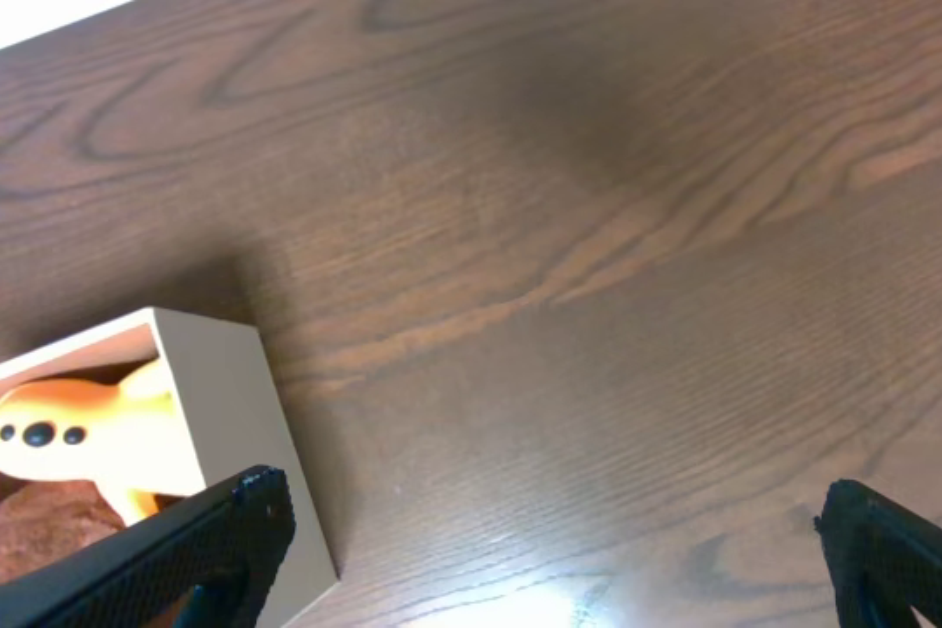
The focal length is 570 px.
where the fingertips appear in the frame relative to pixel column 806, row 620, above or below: above
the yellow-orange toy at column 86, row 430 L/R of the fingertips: left
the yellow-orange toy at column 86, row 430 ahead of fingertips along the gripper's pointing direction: 18.6 centimeters
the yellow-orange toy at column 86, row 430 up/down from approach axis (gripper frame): down by 12.1 centimeters
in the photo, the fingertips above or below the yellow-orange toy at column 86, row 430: below
